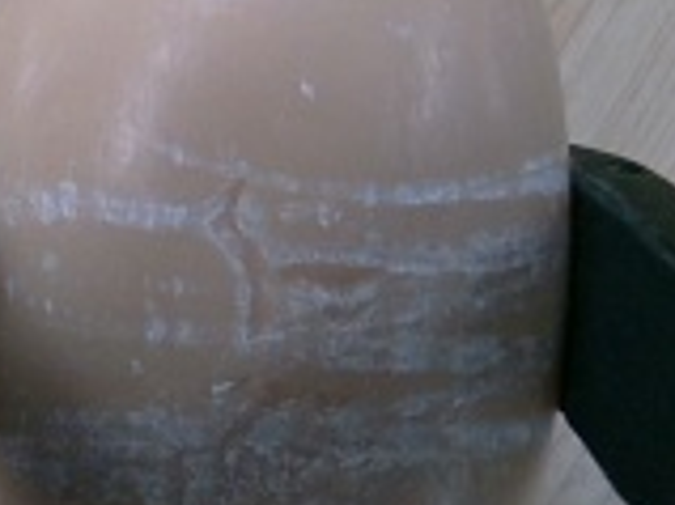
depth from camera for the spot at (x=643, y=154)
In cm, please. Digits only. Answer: 15.7
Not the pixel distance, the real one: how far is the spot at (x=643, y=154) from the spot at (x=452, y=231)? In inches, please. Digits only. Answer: 3.6
